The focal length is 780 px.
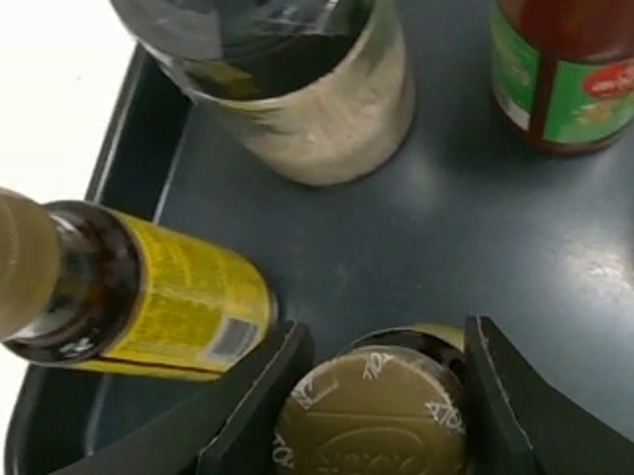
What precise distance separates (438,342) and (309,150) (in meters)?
0.106

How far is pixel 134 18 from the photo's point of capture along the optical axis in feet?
0.587

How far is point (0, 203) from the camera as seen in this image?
0.136m

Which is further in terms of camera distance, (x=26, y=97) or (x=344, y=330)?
(x=26, y=97)

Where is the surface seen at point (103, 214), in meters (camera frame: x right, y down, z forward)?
(-0.047, -0.005, 0.178)

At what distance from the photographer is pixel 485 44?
0.890 feet

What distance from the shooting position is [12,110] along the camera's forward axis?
1.013ft

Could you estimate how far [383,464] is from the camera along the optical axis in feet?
0.347

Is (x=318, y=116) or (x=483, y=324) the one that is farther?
(x=318, y=116)

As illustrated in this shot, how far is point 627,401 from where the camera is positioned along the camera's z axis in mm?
240

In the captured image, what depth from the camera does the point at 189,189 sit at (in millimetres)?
286

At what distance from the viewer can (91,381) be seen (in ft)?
0.907

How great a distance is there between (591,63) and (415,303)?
0.109 m

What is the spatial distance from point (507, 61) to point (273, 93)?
0.223 feet

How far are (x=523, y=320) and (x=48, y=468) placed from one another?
165 millimetres

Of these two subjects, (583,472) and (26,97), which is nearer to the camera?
(583,472)

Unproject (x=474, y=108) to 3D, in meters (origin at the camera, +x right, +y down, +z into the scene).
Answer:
(0.056, -0.045, 0.268)

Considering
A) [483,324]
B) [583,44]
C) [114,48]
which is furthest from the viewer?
[114,48]

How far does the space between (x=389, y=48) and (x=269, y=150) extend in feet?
0.159

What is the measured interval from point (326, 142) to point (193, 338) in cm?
6.8

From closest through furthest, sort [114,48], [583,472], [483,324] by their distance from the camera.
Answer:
[583,472], [483,324], [114,48]

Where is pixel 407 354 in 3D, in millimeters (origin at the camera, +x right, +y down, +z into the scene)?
(14, 17, 115)

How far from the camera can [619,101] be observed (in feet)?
0.678
